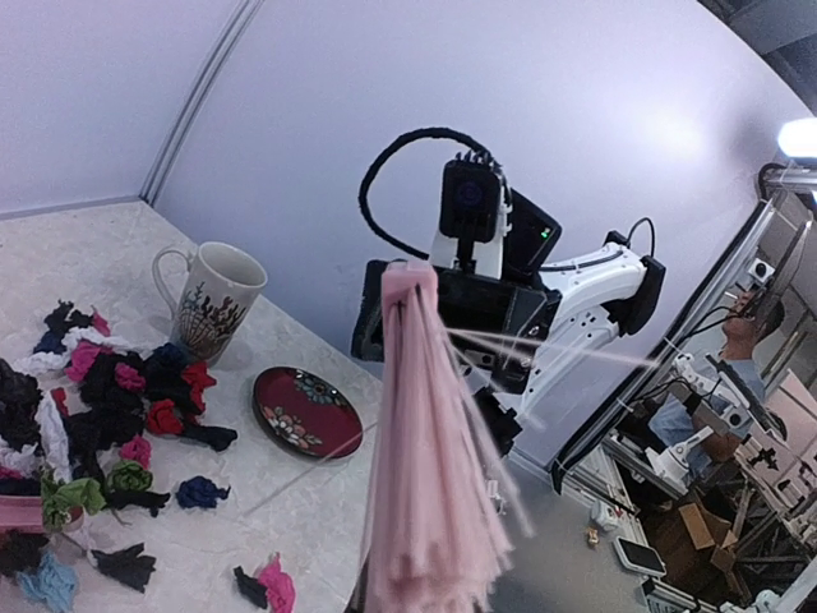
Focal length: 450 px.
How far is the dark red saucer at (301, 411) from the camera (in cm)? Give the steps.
Physical size ≈ 15.6 cm
Opposite edges: (254, 387), (360, 441)
Size in pixels = √((360 - 254)² + (441 - 387)²) = 119 px
Distance = focal length × physical size / size in pixels = 450 × 15.6 / 119 = 59.0 cm
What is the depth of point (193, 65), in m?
0.71
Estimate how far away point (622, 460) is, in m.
1.19
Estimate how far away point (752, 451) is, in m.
3.25
